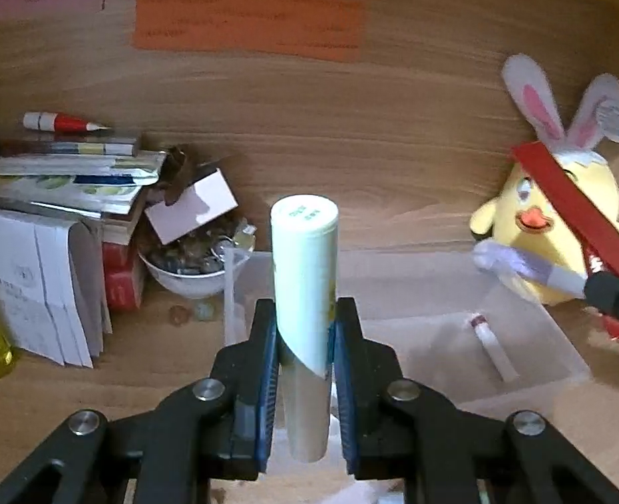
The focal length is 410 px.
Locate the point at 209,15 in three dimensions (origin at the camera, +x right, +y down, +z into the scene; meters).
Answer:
(-0.087, -0.202, 0.303)

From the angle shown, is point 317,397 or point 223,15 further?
point 223,15

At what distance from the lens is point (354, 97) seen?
1.240 feet

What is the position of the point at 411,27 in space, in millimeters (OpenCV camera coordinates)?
(100, -214, 344)

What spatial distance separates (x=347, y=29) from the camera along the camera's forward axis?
13.21 inches

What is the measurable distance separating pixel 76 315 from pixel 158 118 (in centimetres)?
19.6

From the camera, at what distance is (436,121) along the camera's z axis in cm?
41.1

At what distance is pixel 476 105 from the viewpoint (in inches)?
16.08

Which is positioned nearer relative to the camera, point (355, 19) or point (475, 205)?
point (355, 19)

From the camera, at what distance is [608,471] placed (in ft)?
0.802

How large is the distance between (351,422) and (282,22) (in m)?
0.342

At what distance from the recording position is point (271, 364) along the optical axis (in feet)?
0.305

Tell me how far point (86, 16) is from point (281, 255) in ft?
1.078

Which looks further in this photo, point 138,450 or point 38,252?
point 38,252

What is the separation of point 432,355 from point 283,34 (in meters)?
0.321

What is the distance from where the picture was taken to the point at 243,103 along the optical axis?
358 millimetres

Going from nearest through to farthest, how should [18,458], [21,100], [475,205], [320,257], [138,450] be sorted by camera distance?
[138,450] < [320,257] < [18,458] < [21,100] < [475,205]

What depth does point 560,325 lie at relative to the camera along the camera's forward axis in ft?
1.325

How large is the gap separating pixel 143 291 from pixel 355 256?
0.666ft

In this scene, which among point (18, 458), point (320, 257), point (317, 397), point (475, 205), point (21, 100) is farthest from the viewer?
point (475, 205)

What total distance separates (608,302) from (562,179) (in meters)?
0.076

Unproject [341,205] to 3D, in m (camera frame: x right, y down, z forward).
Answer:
(0.035, -0.051, 0.447)

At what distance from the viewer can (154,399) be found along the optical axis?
11.09 inches
